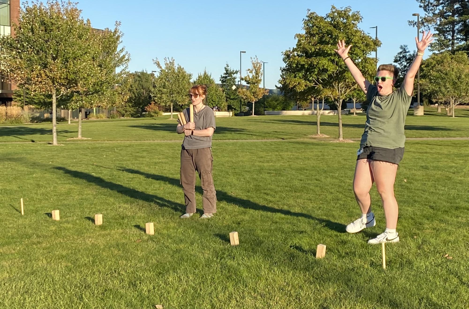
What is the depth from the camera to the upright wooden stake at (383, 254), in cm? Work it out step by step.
Edge pixels: (383, 242), (384, 269)
Physical span across the line of sight ≈ 23.7 cm
Span in the image = √((384 − 383)² + (269 − 242)²) = 27 px
Focal length ≈ 440 px
Distance from the camera = focal length × physical span / span in the image = 440 × 23.7 / 27 = 386.2 cm
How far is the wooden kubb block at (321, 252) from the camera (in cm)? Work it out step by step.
Edge pixels: (321, 244), (320, 258)
Physical span across the line of sight ≈ 13.1 cm
Span in the image = √((321 − 320)² + (258 − 244)²) = 14 px
Distance from the camera = focal length × physical span / span in the image = 440 × 13.1 / 14 = 411.7 cm
